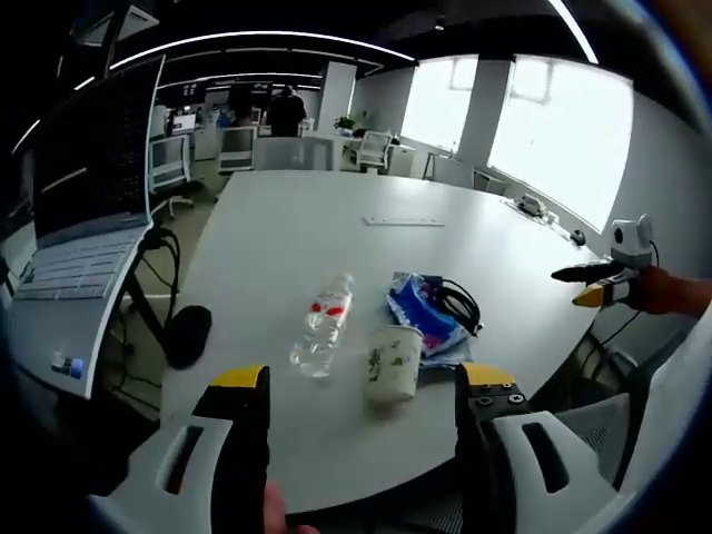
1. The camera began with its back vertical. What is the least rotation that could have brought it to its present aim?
approximately 35 degrees
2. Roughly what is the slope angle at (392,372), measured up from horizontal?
approximately 22 degrees
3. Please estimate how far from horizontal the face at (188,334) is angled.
approximately 22 degrees
